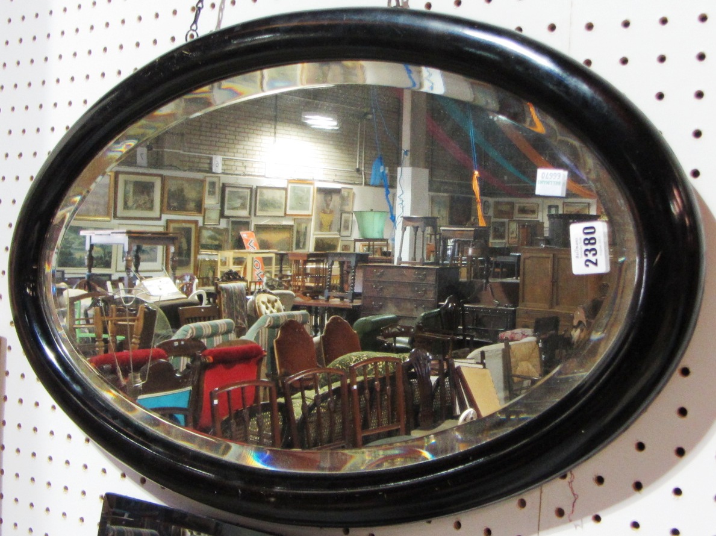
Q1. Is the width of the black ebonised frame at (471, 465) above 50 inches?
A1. No.

